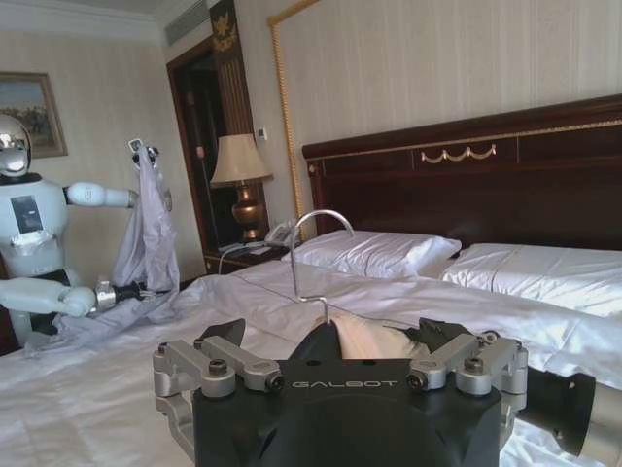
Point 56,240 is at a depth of 1.56 m.
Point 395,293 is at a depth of 1.21 m.
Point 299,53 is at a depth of 2.31 m.
